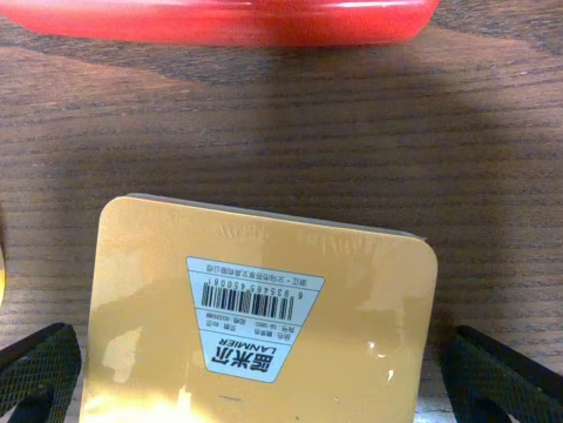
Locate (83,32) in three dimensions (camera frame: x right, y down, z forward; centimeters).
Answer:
(-4.9, -4.5, 9.1)

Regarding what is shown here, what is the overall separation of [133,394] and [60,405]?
0.02m

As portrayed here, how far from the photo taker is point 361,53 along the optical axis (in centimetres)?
9.8

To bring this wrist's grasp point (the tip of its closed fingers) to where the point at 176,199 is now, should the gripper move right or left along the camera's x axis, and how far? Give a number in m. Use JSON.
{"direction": "left", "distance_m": 0.021}

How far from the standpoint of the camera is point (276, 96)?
0.10 m

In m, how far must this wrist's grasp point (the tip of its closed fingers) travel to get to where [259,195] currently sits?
0.04

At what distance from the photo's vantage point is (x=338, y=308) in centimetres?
8.6

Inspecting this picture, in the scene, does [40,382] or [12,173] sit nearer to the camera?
[40,382]

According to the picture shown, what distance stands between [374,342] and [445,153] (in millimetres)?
50

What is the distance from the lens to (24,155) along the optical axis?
10.1cm

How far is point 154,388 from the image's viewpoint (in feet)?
0.29

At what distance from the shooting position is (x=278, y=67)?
9.9cm

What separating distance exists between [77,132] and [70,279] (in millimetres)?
41

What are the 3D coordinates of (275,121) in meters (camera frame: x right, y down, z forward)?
(-0.002, -0.023, 0.099)

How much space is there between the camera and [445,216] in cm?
9.9

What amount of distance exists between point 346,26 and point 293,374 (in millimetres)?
79

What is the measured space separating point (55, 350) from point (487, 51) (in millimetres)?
128

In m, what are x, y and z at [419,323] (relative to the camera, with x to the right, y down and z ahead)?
(0.030, 0.025, 0.086)

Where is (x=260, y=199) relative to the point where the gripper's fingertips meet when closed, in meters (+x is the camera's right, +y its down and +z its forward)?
(0.001, -0.037, 0.005)

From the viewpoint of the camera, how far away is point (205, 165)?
10.0cm

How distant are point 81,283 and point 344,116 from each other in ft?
0.28

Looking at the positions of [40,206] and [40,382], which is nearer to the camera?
[40,382]

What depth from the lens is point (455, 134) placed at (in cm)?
9.8
